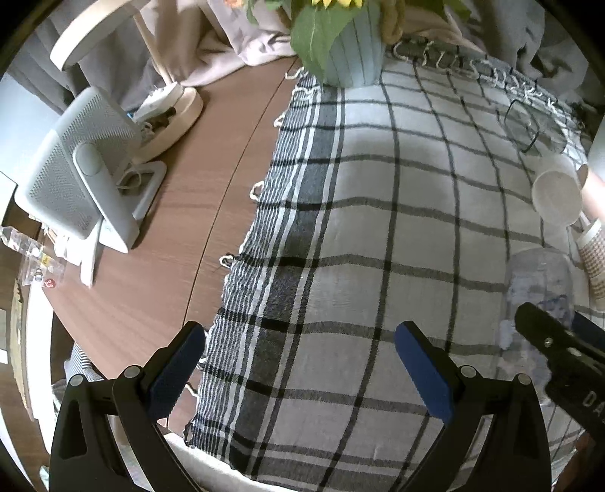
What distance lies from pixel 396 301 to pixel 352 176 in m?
0.117

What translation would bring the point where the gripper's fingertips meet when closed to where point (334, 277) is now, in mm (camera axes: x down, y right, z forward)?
(-19, 27, 48)

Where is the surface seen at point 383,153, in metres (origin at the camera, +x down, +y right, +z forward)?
(-0.103, 0.083, 0.205)

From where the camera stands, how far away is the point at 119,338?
0.691 ft

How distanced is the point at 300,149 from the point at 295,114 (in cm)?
7.0

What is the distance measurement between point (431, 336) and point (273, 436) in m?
0.147

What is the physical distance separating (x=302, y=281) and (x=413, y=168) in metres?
0.150

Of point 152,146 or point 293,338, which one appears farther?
point 152,146

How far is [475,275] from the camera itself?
0.152 meters

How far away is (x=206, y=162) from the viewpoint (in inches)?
10.38

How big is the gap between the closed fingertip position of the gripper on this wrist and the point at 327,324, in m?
0.046

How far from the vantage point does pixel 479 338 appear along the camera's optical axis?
13.6cm

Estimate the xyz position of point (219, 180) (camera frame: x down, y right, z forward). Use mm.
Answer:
(-87, -92, 246)

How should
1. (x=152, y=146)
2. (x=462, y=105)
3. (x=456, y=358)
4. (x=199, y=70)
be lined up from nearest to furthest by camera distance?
(x=456, y=358)
(x=462, y=105)
(x=152, y=146)
(x=199, y=70)

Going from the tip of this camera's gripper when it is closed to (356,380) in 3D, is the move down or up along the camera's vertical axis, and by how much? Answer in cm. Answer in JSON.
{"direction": "down", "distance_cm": 5.6}

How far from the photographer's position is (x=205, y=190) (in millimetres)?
246

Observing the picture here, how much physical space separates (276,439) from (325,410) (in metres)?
0.049

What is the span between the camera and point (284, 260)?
0.624 feet

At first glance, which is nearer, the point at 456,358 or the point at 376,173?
the point at 456,358

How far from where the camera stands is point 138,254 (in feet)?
0.793

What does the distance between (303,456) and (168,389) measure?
140 millimetres

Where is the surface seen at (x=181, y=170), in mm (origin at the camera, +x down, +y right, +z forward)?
(-117, -160, 271)

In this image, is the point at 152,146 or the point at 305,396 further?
the point at 152,146

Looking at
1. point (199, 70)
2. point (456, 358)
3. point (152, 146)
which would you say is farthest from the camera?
point (199, 70)

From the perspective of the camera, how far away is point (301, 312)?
0.175 m

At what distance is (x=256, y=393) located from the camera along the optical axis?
0.160 m

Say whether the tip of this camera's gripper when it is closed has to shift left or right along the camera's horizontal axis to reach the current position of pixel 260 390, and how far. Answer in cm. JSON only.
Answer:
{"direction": "left", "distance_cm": 3.1}
